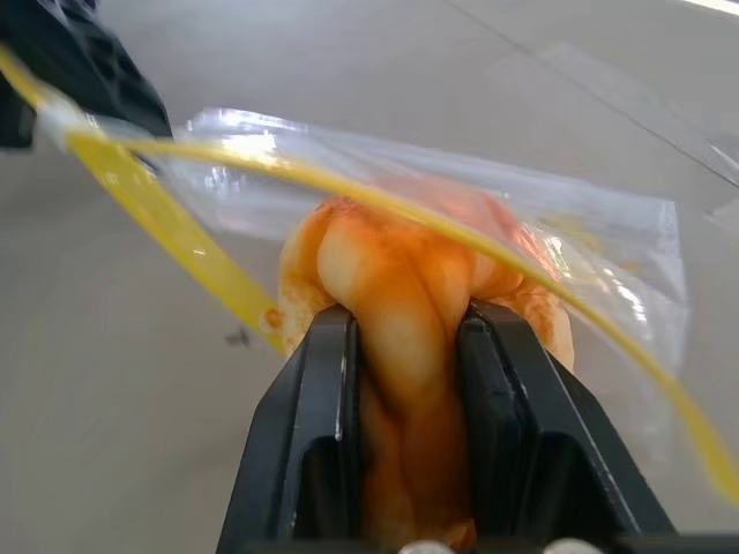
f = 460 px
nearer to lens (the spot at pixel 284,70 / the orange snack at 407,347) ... orange snack at 407,347
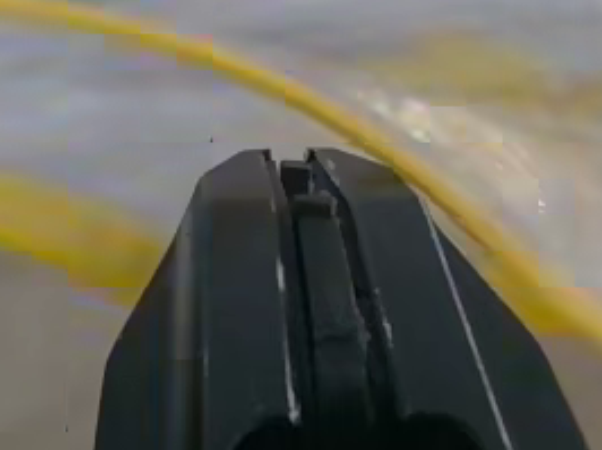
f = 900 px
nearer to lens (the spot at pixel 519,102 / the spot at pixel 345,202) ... spot at pixel 345,202
